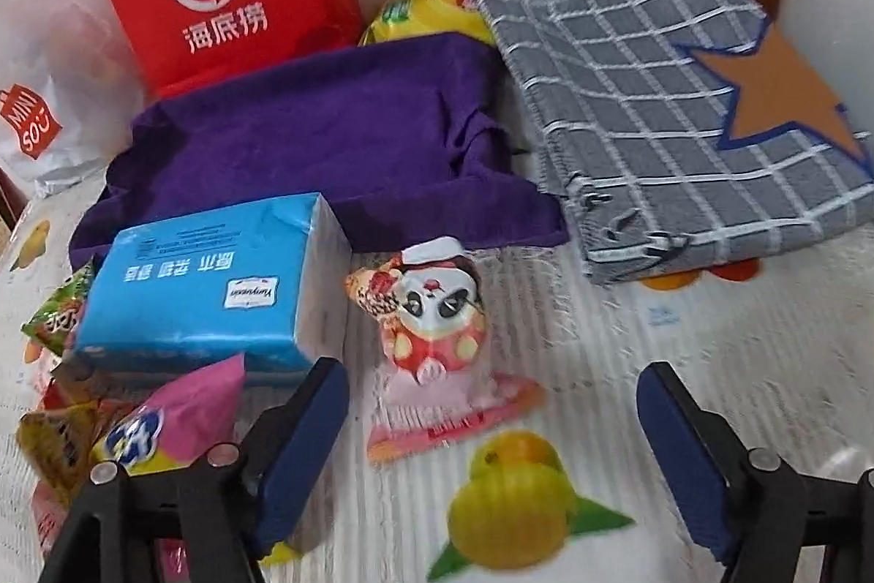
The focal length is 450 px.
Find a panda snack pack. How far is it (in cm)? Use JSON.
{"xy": [439, 388], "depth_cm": 16.5}
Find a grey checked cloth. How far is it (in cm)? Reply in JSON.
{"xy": [627, 118], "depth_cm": 27.5}
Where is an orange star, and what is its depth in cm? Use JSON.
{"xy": [781, 94], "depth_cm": 28.3}
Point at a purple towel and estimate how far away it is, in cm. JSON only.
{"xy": [391, 131], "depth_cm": 32.7}
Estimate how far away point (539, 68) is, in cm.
27.5
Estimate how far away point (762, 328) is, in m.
0.207
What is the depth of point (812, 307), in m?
0.211
